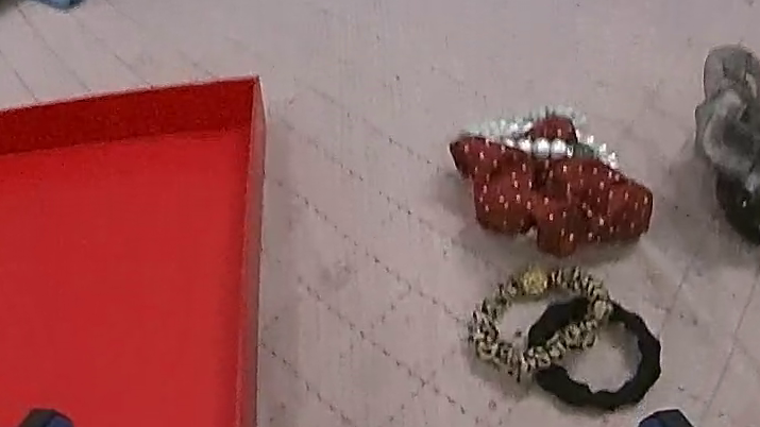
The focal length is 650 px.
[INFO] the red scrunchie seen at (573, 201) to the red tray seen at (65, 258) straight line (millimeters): 245
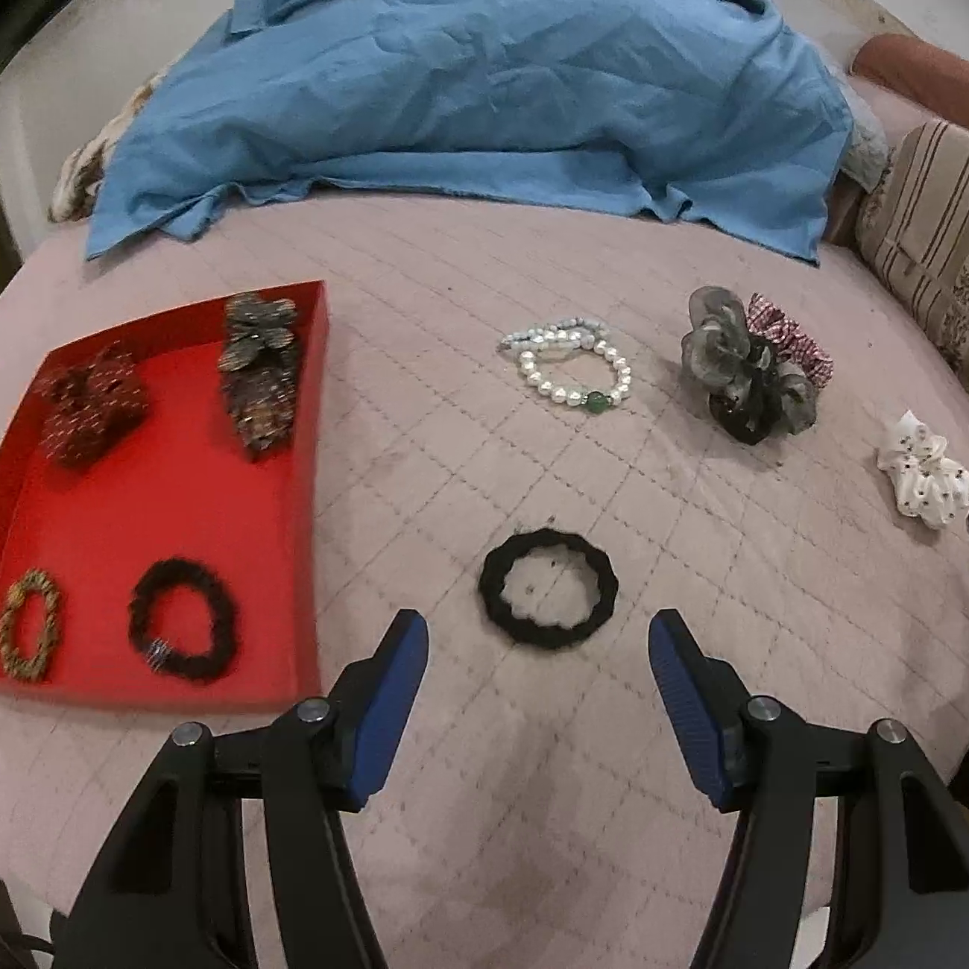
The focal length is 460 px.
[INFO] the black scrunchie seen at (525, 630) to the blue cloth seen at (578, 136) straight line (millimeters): 507
